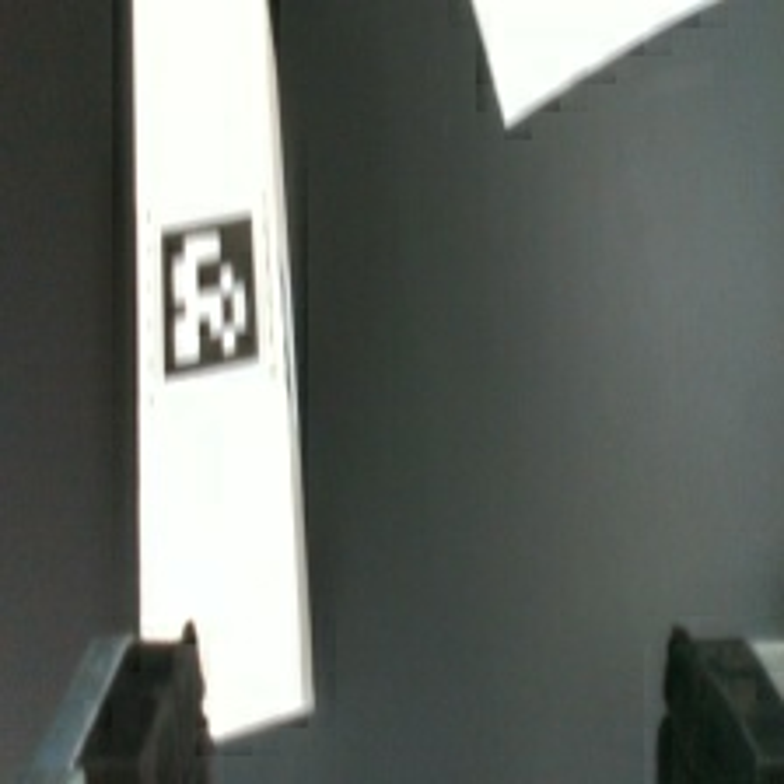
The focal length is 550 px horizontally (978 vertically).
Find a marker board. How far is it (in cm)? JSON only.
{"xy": [222, 544], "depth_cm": 11.4}
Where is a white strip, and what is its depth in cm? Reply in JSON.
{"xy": [537, 50], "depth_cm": 17.6}
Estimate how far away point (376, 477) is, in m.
0.150
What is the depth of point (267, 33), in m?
0.139
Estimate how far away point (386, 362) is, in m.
0.156
